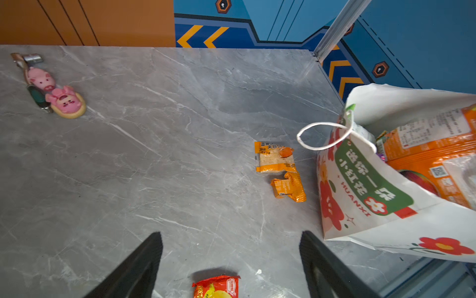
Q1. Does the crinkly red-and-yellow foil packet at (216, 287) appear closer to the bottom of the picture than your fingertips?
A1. yes

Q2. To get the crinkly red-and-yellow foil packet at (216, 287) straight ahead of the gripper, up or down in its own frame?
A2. down

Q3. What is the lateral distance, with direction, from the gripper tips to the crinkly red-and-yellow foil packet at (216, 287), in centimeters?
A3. left: 2.5 cm

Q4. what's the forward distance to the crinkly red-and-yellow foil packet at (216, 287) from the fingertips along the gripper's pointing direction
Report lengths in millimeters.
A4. approximately 91 mm

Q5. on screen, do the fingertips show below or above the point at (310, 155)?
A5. below

